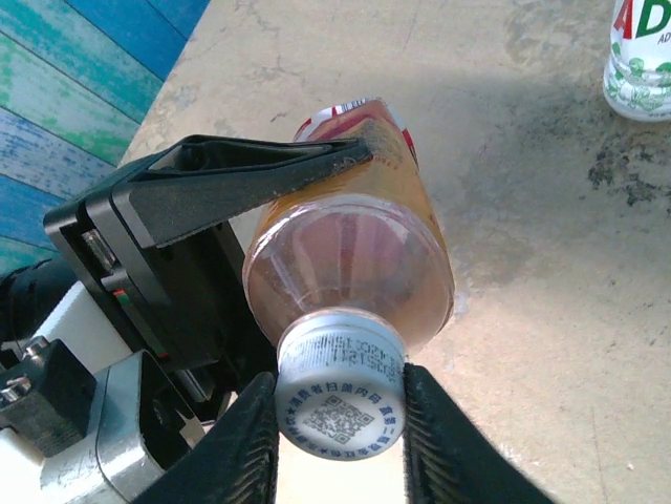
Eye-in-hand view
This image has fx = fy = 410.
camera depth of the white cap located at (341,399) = 8.8 cm
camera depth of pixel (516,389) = 28.2 cm
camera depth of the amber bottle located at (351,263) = 11.4 cm
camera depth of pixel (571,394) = 26.6 cm
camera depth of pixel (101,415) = 9.5 cm
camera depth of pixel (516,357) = 28.7 cm
